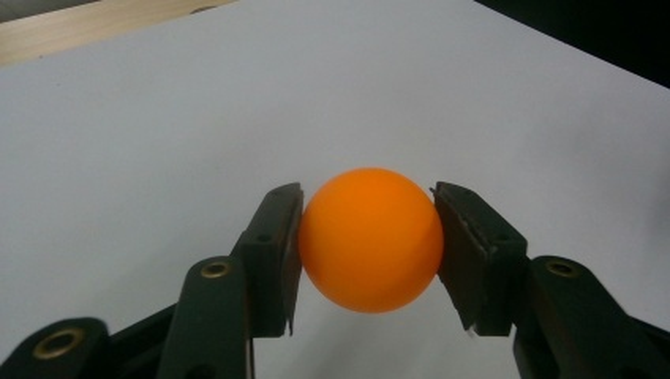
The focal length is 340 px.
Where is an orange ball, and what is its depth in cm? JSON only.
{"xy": [370, 242], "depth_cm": 7.4}
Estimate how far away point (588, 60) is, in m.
0.351
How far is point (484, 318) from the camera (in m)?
0.070
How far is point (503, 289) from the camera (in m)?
0.068
